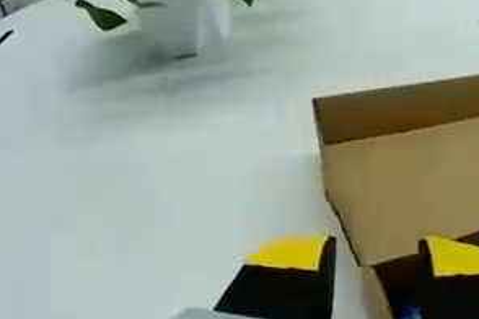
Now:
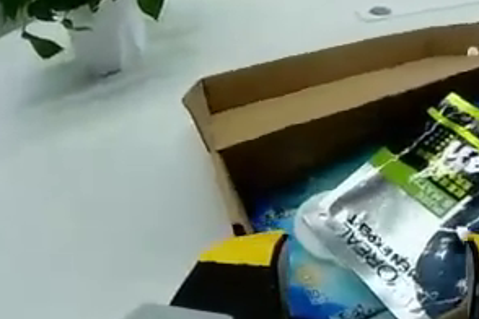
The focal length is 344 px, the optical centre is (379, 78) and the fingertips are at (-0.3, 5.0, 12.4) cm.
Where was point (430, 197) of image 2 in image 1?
out of view
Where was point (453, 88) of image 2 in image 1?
out of view
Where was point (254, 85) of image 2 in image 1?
[380, 114]
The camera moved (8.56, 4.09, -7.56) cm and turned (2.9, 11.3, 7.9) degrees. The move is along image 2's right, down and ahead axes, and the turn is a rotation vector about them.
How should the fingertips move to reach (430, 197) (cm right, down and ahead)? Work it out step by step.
Match in image 1: out of view, so can't triangulate
Estimated depth ≈ 21.8 cm
Right of the camera ≈ 3.3 cm
Down from the camera ≈ 7.9 cm
From the fingertips = (right, down, depth) − fingertips = (3.3, 7.9, 21.8) − (-0.3, 5.0, 12.4) = (3.6, 2.9, 9.4) cm
Between the fingers? no
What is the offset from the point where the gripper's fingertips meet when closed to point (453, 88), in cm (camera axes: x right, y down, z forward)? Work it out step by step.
Match in image 1: out of view, so can't triangulate
Estimated depth ≈ 29.3 cm
Right of the camera = (x − centre x) × depth ÷ focal length = (453 − 379) × 29.3 ÷ 344 = 6.3 cm
Down from the camera = (y − centre y) × depth ÷ focal length = (88 − 78) × 29.3 ÷ 344 = 0.9 cm
From the fingertips = (right, down, depth) − fingertips = (6.3, 0.9, 29.3) − (-0.3, 5.0, 12.4) = (6.6, -4.1, 16.9) cm
Between the fingers? no
